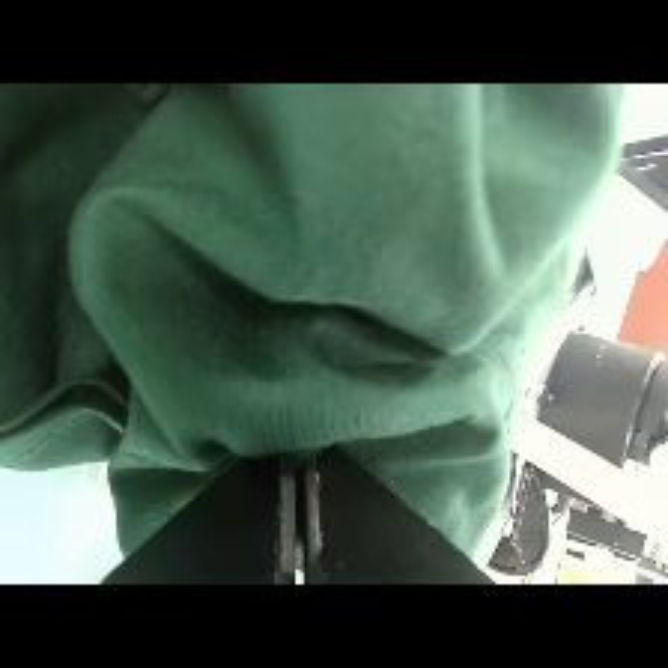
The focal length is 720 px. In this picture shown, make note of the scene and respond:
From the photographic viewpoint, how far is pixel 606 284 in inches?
25.68

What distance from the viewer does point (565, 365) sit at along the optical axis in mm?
567

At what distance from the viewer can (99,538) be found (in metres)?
0.204

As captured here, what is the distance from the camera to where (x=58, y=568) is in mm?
194

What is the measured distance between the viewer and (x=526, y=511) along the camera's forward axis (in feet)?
1.849

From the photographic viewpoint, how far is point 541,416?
1.892 ft

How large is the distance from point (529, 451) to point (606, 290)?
0.669ft

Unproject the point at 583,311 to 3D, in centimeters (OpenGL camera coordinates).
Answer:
(23.3, 2.9, -61.5)

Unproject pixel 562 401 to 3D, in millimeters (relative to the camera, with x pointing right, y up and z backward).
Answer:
(197, -44, -563)

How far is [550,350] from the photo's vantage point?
22.22 inches

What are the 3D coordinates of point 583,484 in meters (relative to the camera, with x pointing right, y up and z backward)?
(0.198, -0.101, -0.521)

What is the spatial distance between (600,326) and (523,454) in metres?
0.194

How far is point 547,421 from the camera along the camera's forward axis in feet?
1.874

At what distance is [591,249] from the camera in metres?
0.591
